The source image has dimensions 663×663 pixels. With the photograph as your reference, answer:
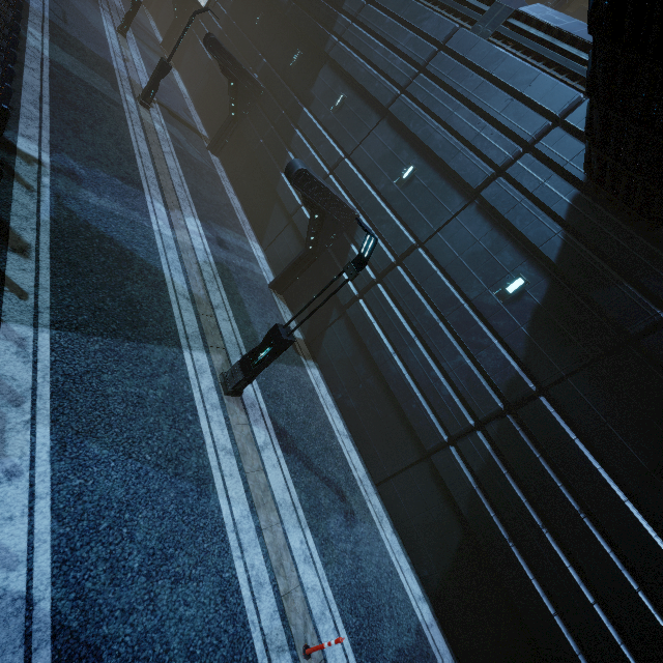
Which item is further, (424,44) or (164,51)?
(164,51)

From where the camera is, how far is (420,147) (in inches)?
495

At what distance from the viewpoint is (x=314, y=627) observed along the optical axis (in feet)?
22.1

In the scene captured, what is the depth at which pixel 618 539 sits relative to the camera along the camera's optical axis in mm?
7391

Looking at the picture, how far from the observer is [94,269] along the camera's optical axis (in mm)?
8352

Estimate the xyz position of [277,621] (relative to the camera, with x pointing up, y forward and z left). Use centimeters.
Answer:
(-548, 628, 103)

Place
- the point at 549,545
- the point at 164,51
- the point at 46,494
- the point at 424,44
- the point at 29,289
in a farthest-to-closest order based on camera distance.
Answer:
the point at 164,51 > the point at 424,44 > the point at 549,545 > the point at 29,289 > the point at 46,494

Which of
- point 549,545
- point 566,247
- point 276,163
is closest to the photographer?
point 549,545

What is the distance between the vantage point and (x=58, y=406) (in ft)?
19.2

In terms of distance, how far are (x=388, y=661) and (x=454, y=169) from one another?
13.8m

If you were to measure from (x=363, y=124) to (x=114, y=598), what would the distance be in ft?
55.0

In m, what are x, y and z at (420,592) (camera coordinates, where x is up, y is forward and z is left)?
(-7.52, 9.56, -2.55)

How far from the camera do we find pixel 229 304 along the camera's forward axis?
462 inches

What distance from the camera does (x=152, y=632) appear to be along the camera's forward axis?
16.1ft

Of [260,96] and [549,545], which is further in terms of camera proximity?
[260,96]

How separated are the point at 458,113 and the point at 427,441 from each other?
11245mm

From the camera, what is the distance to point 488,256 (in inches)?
408

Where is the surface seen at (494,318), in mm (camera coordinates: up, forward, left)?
(388, 9930, -4887)

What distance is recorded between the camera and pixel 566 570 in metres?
7.81

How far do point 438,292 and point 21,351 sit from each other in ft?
34.4

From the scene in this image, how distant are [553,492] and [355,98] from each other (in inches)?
656

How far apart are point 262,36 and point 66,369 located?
24189 mm

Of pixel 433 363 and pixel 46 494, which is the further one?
pixel 433 363
